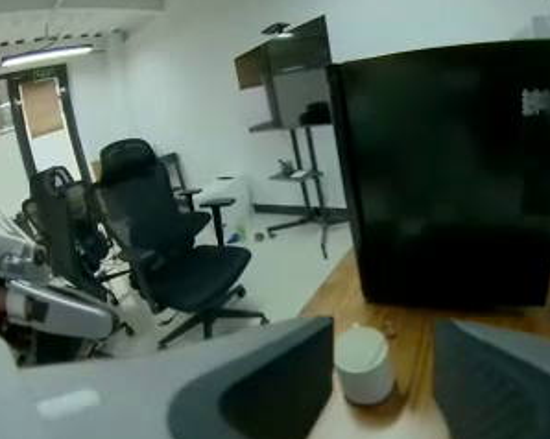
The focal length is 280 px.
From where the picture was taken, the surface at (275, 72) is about 2.07 m away.
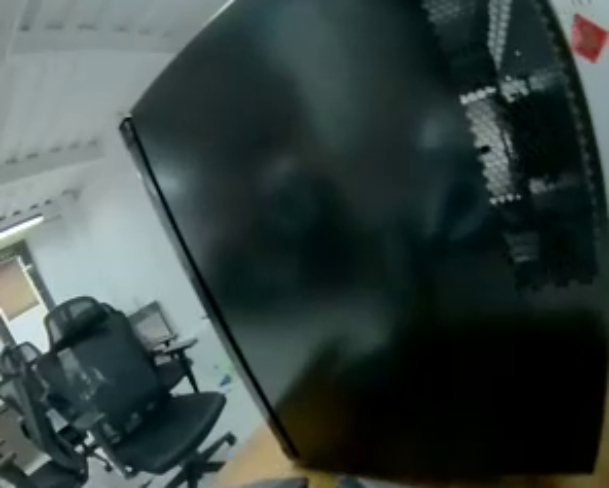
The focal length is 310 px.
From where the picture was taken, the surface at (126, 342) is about 1.49 m away.
